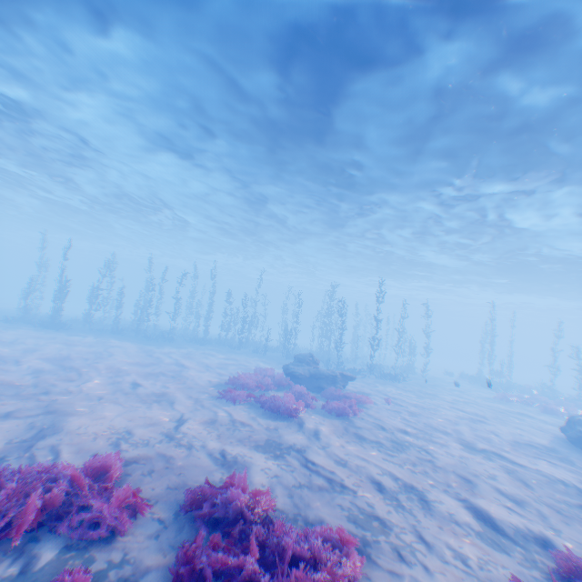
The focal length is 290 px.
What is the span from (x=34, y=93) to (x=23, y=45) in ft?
11.4

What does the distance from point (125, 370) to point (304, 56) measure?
15.2m

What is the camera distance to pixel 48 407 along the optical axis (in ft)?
27.9

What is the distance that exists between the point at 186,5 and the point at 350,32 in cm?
515

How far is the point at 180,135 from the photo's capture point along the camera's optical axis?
16.1 m

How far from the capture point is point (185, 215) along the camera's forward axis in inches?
1190

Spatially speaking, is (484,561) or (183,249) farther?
(183,249)

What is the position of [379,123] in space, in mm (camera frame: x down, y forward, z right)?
(-7387, 12812, 3904)

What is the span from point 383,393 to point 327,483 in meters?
12.5

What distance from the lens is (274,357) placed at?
26.6 meters

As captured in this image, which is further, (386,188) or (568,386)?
(568,386)

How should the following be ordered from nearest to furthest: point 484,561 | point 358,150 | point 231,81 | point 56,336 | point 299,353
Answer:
point 484,561
point 231,81
point 358,150
point 299,353
point 56,336

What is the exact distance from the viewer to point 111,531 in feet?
14.5

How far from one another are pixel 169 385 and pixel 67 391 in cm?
365

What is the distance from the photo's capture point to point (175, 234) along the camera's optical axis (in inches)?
1549

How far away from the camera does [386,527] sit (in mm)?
5492

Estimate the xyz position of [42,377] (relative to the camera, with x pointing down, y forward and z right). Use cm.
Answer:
(331, 1109, -948)

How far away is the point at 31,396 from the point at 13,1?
13104 mm

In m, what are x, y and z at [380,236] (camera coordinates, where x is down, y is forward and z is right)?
(-5.16, 27.73, 8.54)

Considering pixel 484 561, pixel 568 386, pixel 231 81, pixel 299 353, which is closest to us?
pixel 484 561

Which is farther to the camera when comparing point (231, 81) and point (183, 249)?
point (183, 249)

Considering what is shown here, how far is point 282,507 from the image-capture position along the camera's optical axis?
561 cm

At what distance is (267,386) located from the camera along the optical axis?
14602 millimetres
